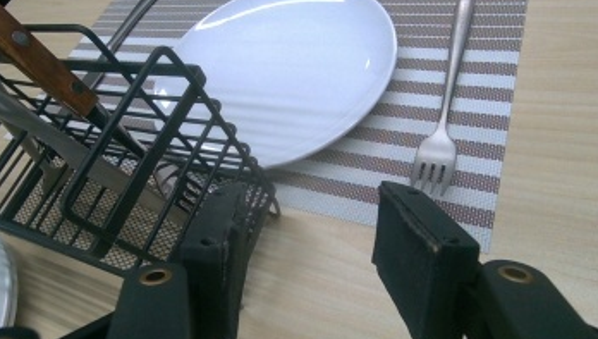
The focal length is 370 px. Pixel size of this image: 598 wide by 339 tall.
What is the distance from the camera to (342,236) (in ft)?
0.752

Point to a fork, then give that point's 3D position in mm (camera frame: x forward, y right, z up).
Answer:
[435, 152], at (238, 85, 10)

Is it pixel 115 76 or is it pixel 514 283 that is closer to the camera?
pixel 514 283

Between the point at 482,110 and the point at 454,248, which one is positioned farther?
the point at 482,110

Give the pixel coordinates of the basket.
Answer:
(128, 150)

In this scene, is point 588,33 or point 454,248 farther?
point 588,33

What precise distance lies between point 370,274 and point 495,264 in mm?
148

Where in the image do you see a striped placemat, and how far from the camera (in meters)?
(506, 55), 0.270 meters

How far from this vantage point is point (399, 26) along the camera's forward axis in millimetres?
311

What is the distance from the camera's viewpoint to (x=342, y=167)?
254mm

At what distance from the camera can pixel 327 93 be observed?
0.933 feet

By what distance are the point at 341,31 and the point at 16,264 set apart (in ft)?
1.058

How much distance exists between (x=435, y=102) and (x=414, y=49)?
0.055 metres

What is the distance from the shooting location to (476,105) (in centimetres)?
25.5

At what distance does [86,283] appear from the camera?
10.07 inches

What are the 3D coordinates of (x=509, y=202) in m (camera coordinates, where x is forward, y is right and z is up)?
(0.217, 0.119, -0.019)

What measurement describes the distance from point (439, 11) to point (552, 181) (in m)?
0.165

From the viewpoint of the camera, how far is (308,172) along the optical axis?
0.259m

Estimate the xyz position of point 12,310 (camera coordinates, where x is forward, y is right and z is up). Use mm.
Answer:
(239, -196, -96)

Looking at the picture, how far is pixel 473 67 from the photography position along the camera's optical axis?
0.272m
